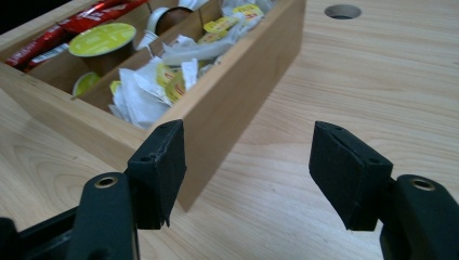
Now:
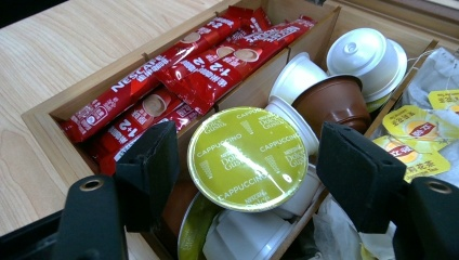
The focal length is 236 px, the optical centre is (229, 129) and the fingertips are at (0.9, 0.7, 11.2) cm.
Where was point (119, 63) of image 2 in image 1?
[38, 27]
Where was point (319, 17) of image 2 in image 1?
out of view
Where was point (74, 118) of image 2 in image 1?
[8, 59]
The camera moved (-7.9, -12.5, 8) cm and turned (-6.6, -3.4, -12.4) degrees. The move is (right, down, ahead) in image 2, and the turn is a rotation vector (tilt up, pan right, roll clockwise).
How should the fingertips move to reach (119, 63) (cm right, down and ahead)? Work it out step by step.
Match in image 1: (38, 27)
Lens distortion: small
Corrected for the turn = (38, 27) rotated by (6.6, 3.4, 12.4) degrees = (78, -41)
Parallax in y = -41 - 63 = -104 px
Pixels from centre = -41 - 129 = -170 px
Depth = (focal length * move down - pixels from centre * move ahead) / parallax = (236 * (-12.5) - (-170) * 8) / (-104) = (-2950 - (-1360)) / (-104) = -1590 / (-104) = 15.3 cm
Right of the camera = (x - centre x) * depth / focal length = (119 - 229) * 15.3 / 236 = -7.1 cm
Down from the camera = (y - centre y) * depth / focal length = (63 - 129) * 15.3 / 236 = -4.3 cm
From the fingertips = (right, down, depth) - fingertips = (-7.1, -4.3, 15.3) - (0.9, 0.7, 11.2) = (-8.0, -5.0, 4.1) cm
Between the fingers? no
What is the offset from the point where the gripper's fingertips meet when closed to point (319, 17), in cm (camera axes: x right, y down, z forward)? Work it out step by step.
Match in image 1: out of view, so can't triangulate
Depth: about 19.6 cm
Right of the camera: about 7.6 cm
Down from the camera: about -9.4 cm
From the fingertips = (right, down, depth) - fingertips = (7.6, -9.4, 19.6) - (0.9, 0.7, 11.2) = (6.7, -10.1, 8.4) cm
Between the fingers? no
